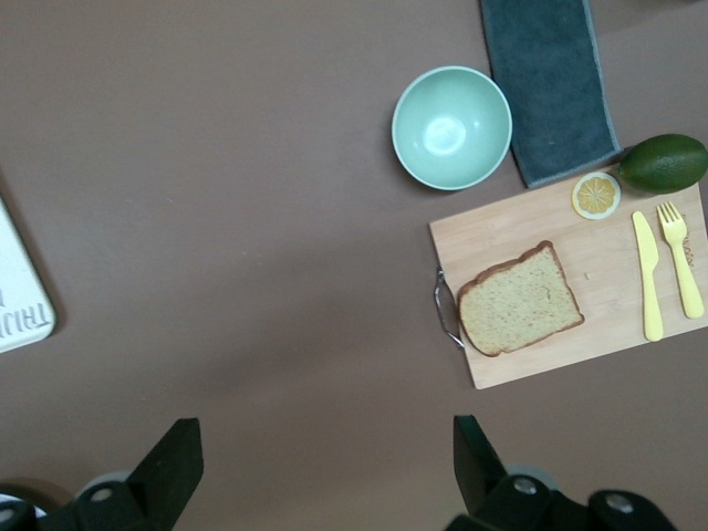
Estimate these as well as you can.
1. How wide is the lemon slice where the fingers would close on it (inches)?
2.3
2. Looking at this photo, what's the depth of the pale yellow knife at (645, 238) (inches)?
21.1
